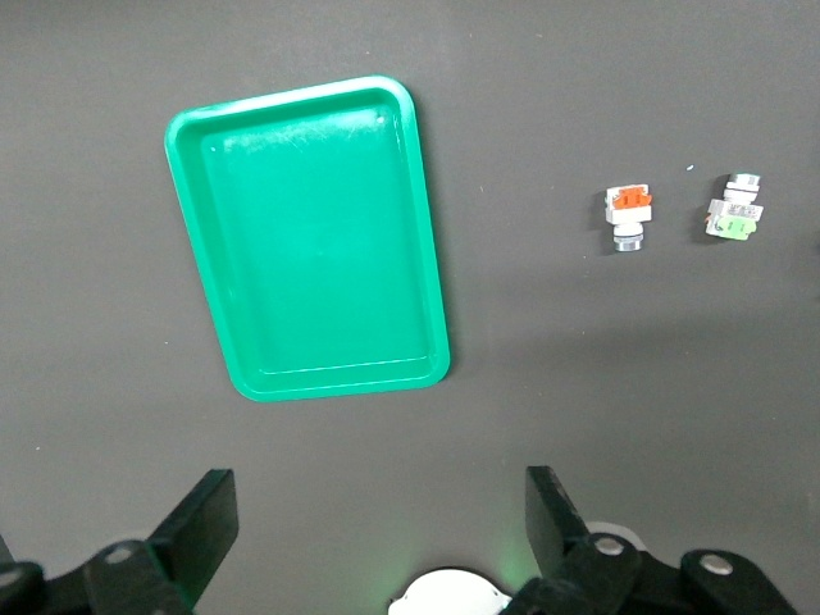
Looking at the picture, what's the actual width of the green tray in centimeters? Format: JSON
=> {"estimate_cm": 26.1}
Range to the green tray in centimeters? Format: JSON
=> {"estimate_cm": 55.2}
